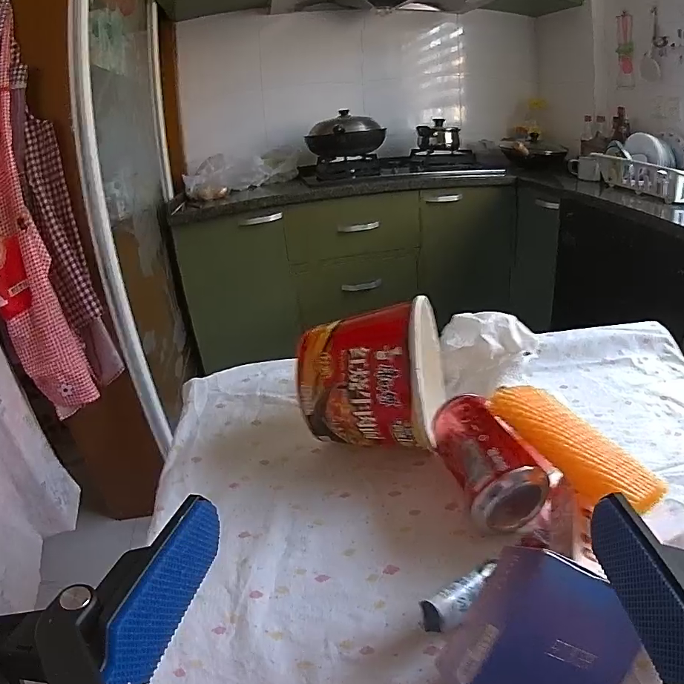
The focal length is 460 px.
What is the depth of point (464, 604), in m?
0.245
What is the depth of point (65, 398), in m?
0.849
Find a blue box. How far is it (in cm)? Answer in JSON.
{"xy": [544, 648], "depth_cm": 16.4}
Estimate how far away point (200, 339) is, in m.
1.544
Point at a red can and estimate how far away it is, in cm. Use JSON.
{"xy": [503, 475], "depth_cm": 29.1}
